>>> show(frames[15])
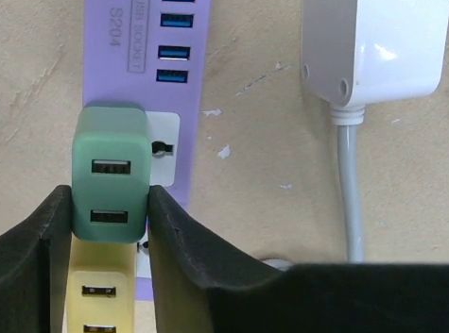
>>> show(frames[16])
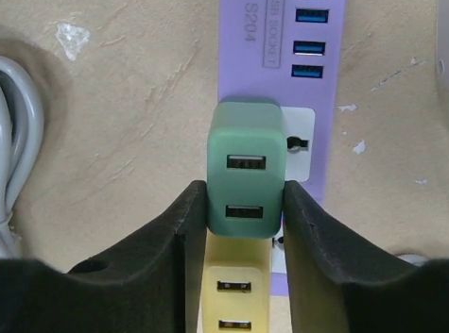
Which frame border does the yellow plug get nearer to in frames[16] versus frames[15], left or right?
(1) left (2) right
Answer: 2
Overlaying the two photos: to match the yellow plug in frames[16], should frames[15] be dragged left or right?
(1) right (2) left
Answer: 1
